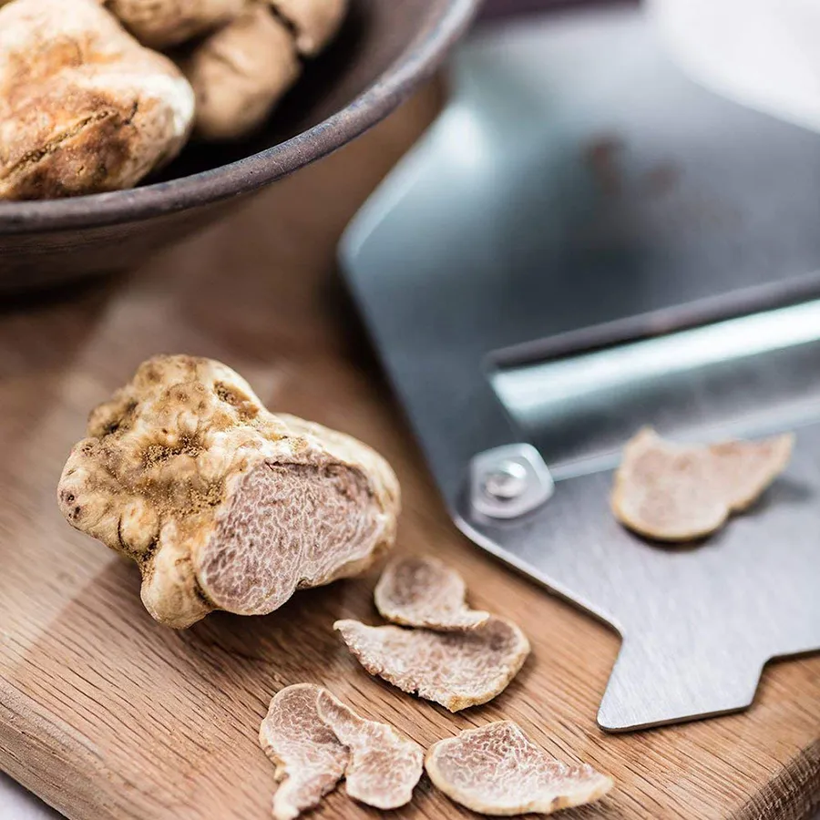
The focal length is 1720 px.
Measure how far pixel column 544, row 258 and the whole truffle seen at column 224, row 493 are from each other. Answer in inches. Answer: 4.0
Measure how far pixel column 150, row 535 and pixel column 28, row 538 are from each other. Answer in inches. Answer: 1.3
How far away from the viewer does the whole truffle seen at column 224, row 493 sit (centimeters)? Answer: 24.7
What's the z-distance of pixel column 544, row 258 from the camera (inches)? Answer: 12.8
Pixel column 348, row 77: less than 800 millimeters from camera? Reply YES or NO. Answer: YES
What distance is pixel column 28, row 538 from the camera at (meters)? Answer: 0.275
